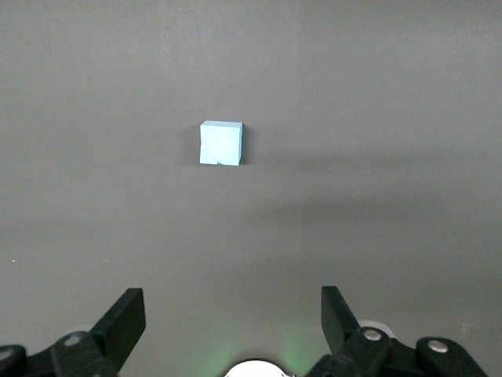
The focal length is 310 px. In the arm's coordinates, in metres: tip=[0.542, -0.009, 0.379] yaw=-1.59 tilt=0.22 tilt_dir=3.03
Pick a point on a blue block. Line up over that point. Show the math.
Blue block: at (220, 142)
Going straight down, the gripper lands at: (251, 160)
Offset right in the picture ~ -0.046 m
Offset up in the picture ~ 0.041 m
Picture right, in the arm's axes = (cos(yaw), sin(yaw)) = (cos(-1.59), sin(-1.59)) = (-0.019, -1.000)
Picture up, in the arm's axes = (-sin(yaw), cos(yaw)) = (1.000, -0.019)
Move = offset right * picture right + offset up * picture up = -0.046 * (-0.019, -1.000) + 0.041 * (1.000, -0.019) = (0.042, 0.045) m
New position = tip + move = (0.542, -0.009) + (0.042, 0.045) = (0.584, 0.036) m
Distance to move = sqrt(0.042**2 + 0.045**2) = 0.062 m
Lined up before the move (within 0.02 m)? 0.062 >= 0.02, so no
